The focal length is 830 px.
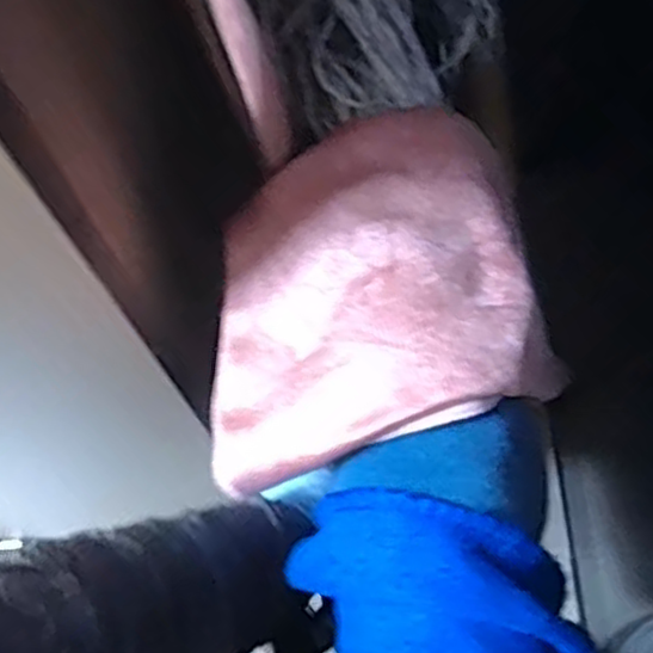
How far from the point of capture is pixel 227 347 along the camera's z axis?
11.30 inches

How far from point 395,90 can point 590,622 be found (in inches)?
38.64

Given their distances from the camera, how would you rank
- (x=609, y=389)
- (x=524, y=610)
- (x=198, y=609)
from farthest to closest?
(x=609, y=389) → (x=198, y=609) → (x=524, y=610)

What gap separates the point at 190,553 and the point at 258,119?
23.0 centimetres

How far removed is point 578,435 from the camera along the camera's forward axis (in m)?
1.067

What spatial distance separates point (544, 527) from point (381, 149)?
3.056 ft

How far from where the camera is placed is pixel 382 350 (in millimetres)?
246

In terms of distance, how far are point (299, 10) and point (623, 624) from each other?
1017 mm

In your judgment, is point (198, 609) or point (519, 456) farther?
point (519, 456)

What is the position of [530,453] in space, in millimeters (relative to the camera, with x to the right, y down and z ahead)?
(269, 167, 1089)

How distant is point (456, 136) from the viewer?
276 millimetres

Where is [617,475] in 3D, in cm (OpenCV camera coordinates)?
(37.5, 19.2, 105.7)

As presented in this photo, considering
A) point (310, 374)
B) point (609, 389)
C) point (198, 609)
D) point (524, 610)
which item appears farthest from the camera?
point (609, 389)

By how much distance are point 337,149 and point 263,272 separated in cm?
5.0

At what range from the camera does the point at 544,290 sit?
102.3 cm

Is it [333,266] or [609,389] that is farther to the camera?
[609,389]

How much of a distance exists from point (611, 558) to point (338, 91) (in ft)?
3.140

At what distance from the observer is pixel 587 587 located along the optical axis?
1085mm

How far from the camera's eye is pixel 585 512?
1.081m

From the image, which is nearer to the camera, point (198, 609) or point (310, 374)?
point (310, 374)

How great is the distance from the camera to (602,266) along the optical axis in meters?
0.983

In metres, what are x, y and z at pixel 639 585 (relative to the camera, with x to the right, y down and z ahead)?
(0.407, 0.337, 1.070)

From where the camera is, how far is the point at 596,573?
42.57 inches
